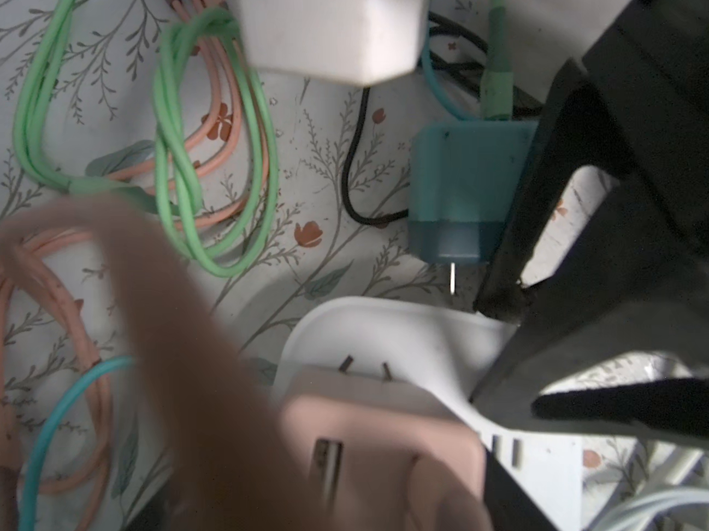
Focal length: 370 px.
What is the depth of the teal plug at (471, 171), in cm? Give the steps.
Physical span ~ 4.6 cm
Edge pixels: (468, 263), (474, 121)
Span in the image = sqrt((474 - 468)**2 + (263 - 121)**2) = 142 px
Distance = focal length * physical span / span in the image = 370 * 4.6 / 142 = 12.0 cm
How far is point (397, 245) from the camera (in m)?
0.153
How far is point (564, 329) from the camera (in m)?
0.065
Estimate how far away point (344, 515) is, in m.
0.065
